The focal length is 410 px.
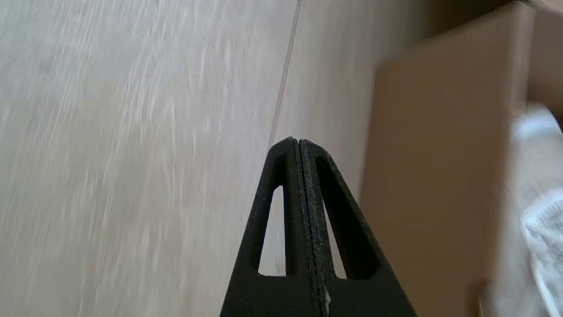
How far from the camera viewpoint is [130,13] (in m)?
0.253

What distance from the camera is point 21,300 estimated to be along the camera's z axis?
0.720 ft

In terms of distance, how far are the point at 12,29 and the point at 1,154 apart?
0.072 meters

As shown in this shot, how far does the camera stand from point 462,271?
0.213 meters

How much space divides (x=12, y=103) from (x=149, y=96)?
2.99 inches

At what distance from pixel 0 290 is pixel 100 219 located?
0.211 ft

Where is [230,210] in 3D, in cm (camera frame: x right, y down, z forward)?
(-3.4, 3.4, 26.8)

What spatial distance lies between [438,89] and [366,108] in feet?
0.228

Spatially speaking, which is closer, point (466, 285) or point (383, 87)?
point (466, 285)

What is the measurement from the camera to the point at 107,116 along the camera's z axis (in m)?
0.243

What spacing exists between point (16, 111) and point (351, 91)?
0.219 metres

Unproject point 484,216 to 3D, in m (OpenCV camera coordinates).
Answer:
(0.100, 0.029, 0.206)

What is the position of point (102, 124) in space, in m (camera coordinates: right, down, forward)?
(-0.108, -0.020, 0.242)

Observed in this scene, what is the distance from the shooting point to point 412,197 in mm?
253

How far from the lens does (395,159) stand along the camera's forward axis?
0.273 m

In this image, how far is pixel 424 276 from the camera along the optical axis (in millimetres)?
235

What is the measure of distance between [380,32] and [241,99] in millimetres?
125

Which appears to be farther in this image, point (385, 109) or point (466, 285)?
point (385, 109)

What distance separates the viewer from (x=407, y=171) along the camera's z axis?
26.1cm

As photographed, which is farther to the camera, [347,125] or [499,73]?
[347,125]

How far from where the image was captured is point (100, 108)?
0.793 feet
